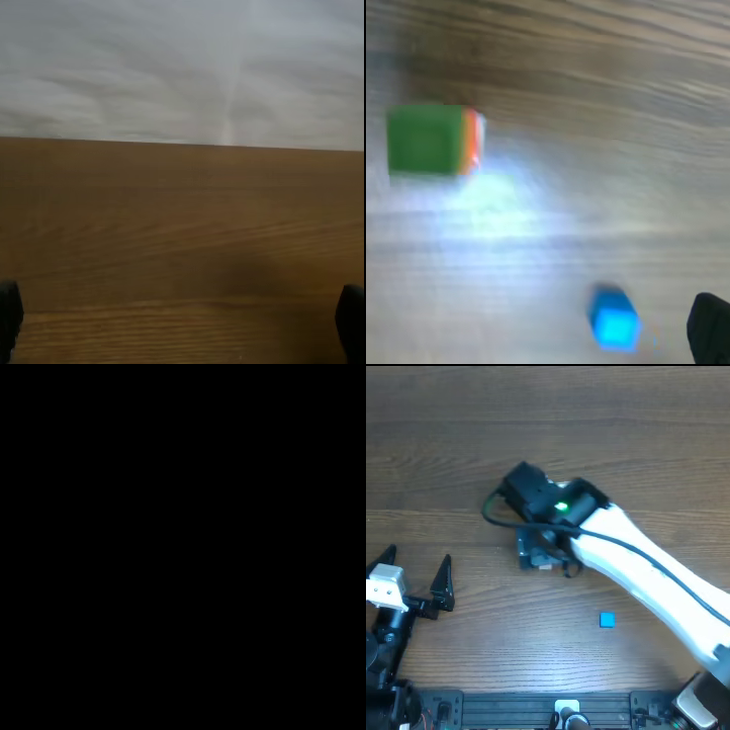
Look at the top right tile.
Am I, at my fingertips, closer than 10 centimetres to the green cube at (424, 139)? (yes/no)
yes

